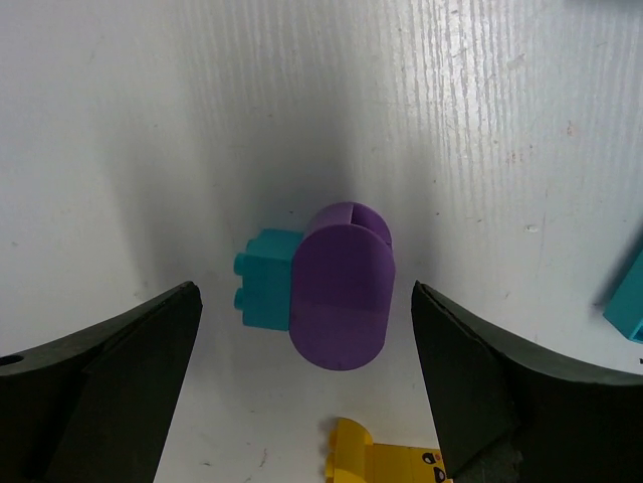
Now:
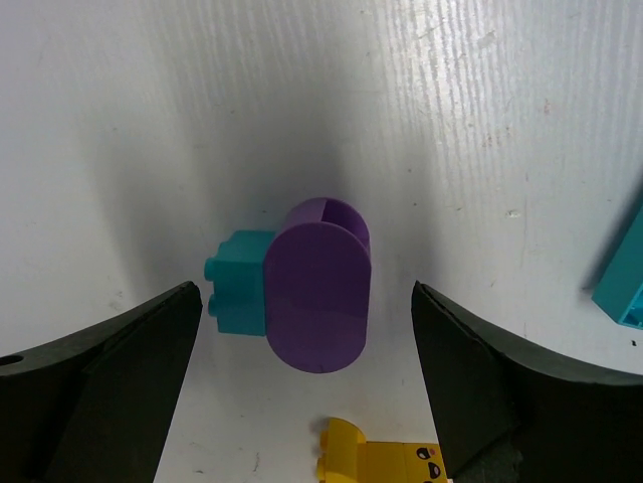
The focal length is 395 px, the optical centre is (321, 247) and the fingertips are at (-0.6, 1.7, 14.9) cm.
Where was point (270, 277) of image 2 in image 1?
[298, 274]
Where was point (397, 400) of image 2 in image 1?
[406, 404]
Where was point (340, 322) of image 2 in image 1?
[362, 320]
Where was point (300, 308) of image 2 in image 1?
[325, 305]
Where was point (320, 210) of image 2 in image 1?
[349, 214]
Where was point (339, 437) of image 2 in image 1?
[347, 437]
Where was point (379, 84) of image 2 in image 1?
[411, 97]
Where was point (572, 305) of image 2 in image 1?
[583, 320]
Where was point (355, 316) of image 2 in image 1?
[378, 315]
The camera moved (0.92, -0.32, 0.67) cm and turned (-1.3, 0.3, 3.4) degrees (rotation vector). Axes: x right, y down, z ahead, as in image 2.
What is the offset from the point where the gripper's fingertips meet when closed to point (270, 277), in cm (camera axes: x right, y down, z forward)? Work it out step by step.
Same point in image 1: (298, 274)
Lens distortion: small
Corrected for the turn = (298, 274) rotated by (1.3, -0.3, -3.4) degrees = (297, 266)
Parallax in x = 297 - 270 = 27 px
Pixels from centre = 297 - 321 = -24 px
Depth = (focal length * move right - pixels from centre * move ahead) / parallax = (395 * 0.92 - (-24) * 0.67) / 27 = (363.4 - (-16.08)) / 27 = 379.48 / 27 = 14.1 cm
Right of the camera = (x - centre x) * depth / focal length = (270 - 321) * 14.1 / 395 = -1.8 cm
Down from the camera = (y - centre y) * depth / focal length = (277 - 247) * 14.1 / 395 = 1.1 cm
From the fingertips = (right, down, depth) - fingertips = (-1.8, 1.1, 14.1) - (-0.6, 1.7, 14.9) = (-1.2, -0.6, -0.8) cm
Between the fingers? maybe
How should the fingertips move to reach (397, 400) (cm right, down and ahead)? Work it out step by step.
Same point in image 1: (406, 404)
Lens distortion: small
Corrected for the turn = (406, 404) rotated by (1.3, -0.3, -3.4) degrees = (412, 388)
Parallax in x = 412 - 397 = 15 px
Pixels from centre = 412 - 321 = 91 px
Depth = (focal length * move right - pixels from centre * move ahead) / parallax = (395 * 0.92 - 91 * 0.67) / 15 = (363.4 - 60.97) / 15 = 302.43 / 15 = 20.2 cm
Right of the camera = (x - centre x) * depth / focal length = (397 - 321) * 20.2 / 395 = 3.9 cm
Down from the camera = (y - centre y) * depth / focal length = (400 - 247) * 20.2 / 395 = 7.8 cm
From the fingertips = (right, down, depth) - fingertips = (3.9, 7.8, 20.2) - (-0.6, 1.7, 14.9) = (4.5, 6.1, 5.3) cm
Between the fingers? no
